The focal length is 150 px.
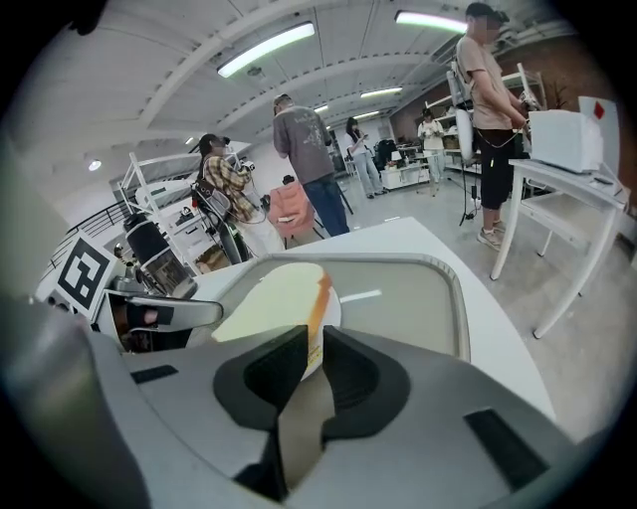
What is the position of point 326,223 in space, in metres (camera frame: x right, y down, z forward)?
(0.091, -0.279, 1.471)

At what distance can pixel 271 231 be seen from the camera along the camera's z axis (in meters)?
1.35

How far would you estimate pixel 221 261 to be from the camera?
195.0 centimetres

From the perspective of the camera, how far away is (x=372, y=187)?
2915mm

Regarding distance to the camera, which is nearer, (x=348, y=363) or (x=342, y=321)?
(x=348, y=363)

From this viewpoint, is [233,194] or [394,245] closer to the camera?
[394,245]

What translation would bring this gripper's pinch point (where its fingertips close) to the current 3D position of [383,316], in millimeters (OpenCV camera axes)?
(72, 11, 28)

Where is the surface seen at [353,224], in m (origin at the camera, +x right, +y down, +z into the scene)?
(0.546, -0.412, 2.224)

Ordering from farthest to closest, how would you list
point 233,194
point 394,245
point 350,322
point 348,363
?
point 233,194 → point 394,245 → point 350,322 → point 348,363

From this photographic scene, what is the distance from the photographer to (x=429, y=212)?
175.3cm

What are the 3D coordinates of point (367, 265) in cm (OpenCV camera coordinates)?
(7.1, 2.1, 20.6)

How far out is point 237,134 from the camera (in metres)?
3.35

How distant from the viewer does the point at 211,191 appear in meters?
0.98

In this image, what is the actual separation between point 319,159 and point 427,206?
1.78m

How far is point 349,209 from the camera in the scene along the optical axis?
8.178 feet

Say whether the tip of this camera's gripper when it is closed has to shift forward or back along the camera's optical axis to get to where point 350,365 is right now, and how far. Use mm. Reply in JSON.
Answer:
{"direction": "back", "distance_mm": 30}

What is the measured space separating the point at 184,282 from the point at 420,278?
0.49 meters

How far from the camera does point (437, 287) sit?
0.13 meters

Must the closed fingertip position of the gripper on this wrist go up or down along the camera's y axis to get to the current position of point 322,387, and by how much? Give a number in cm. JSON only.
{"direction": "down", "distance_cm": 5.9}

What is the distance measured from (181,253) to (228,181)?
1.00 meters

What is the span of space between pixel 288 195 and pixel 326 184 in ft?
3.64

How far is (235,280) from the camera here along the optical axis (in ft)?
0.94

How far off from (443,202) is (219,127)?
4.84 metres

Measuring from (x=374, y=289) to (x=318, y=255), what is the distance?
4.88 inches

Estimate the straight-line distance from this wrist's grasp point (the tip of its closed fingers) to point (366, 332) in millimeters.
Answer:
62

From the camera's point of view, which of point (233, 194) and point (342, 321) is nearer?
point (342, 321)

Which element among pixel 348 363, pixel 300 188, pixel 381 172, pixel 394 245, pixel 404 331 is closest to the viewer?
pixel 348 363
